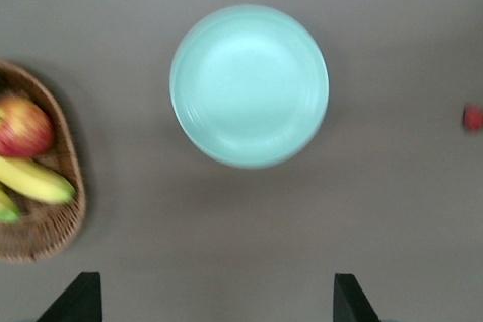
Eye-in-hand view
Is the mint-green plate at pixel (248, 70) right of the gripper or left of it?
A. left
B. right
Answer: B
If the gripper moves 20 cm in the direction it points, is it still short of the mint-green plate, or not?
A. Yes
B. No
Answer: A
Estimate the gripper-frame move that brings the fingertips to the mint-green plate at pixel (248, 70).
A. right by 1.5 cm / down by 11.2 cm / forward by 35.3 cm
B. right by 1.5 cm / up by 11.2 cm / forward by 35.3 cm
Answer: B
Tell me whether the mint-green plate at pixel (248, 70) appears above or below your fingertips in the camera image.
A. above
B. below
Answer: A
